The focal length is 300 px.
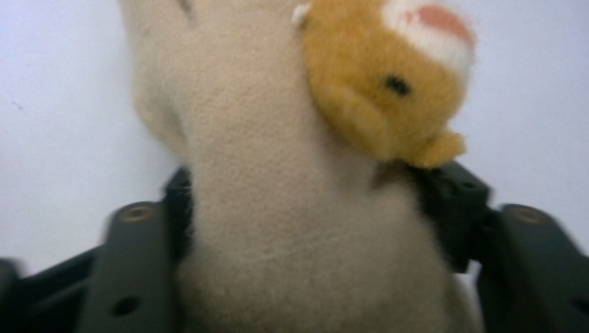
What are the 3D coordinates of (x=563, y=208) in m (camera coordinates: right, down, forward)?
(0.099, 0.015, 0.110)

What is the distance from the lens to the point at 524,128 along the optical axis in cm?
11.6

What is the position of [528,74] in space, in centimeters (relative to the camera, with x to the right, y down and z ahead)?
(9.5, -3.8, 12.1)

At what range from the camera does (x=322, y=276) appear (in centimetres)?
6.4

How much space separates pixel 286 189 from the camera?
2.67 inches

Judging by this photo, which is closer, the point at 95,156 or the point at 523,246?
the point at 523,246

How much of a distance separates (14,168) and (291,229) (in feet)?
0.363

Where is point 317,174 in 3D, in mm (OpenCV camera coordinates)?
(5, 2, 70)

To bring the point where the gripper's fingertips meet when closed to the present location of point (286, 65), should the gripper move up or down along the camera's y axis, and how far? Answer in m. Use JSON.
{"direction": "up", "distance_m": 0.027}

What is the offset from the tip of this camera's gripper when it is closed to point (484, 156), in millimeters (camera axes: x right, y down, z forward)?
(62, -6, 2)

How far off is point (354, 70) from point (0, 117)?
0.132 m

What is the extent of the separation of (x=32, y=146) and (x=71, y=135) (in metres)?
0.014

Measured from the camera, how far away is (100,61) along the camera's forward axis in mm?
119

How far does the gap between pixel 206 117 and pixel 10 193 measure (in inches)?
3.58

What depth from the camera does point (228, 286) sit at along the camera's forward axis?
0.208 feet

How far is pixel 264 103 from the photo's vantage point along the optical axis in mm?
71

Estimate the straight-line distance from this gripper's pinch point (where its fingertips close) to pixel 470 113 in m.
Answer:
0.063

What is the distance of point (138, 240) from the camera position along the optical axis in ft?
0.213

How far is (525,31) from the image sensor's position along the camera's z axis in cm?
12.5

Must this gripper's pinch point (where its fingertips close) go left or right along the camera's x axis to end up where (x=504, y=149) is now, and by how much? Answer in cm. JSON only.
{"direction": "right", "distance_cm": 7.0}

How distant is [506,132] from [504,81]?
0.072ft

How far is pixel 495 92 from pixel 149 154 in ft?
0.447

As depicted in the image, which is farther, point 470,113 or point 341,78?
point 470,113

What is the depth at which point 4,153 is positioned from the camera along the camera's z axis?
4.34 inches
